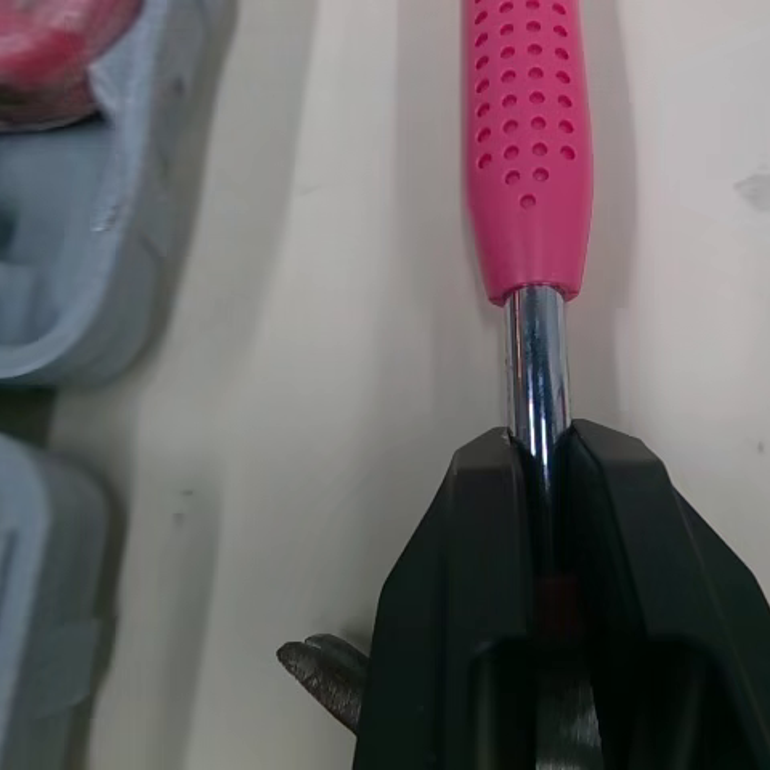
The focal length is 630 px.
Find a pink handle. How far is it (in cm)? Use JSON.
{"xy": [530, 140], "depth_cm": 10.2}
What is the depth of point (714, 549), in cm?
6.9
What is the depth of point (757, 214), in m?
0.110
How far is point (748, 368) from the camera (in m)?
0.103
